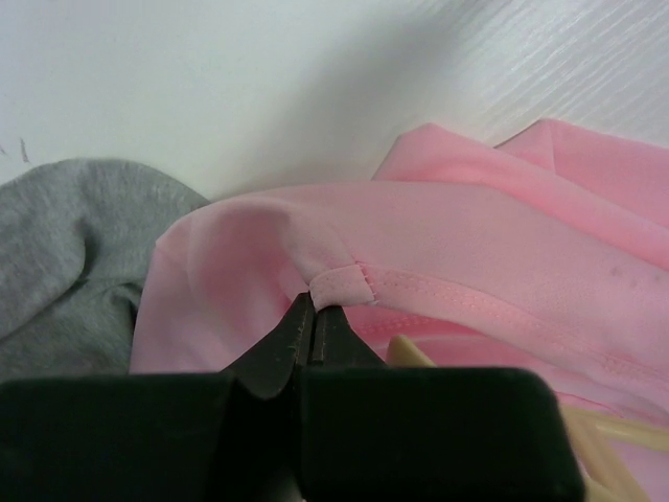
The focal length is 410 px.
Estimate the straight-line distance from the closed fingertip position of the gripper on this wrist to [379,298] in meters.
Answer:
0.023

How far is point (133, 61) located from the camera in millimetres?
196

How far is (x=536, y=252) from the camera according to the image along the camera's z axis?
0.168 meters

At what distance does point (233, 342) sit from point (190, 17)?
0.528 feet

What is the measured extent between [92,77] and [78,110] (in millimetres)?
20

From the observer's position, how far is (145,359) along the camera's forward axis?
0.779ft

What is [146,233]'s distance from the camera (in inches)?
8.75

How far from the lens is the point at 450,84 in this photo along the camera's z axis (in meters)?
0.176

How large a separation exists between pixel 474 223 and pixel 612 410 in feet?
0.412

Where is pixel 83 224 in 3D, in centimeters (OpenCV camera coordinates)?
(-13.4, -1.4, 21.3)

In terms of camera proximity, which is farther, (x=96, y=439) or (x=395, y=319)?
(x=395, y=319)

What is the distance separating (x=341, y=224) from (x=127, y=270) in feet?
0.433

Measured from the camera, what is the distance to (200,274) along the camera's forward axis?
204mm

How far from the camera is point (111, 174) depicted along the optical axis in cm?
21.4

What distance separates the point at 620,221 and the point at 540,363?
0.071 m

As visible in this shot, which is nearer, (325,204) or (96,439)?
(96,439)

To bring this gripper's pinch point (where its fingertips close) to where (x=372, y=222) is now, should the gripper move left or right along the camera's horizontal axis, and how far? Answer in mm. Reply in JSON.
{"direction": "right", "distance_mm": 21}

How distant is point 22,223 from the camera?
203 mm

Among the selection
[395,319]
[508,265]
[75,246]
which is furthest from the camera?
[75,246]

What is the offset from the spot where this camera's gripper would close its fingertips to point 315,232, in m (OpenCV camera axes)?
(-0.002, -0.026, 0.012)

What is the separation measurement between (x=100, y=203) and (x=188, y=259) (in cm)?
6.1

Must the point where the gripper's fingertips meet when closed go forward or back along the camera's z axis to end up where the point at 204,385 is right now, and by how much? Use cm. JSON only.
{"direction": "back", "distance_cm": 11.3}

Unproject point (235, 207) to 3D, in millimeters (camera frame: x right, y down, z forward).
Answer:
(-47, -20, 187)

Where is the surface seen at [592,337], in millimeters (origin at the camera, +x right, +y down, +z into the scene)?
(105, 35, 168)

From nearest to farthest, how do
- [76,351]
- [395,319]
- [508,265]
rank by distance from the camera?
[508,265], [395,319], [76,351]

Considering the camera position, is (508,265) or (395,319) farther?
(395,319)

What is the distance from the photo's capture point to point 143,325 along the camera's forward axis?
0.230 metres
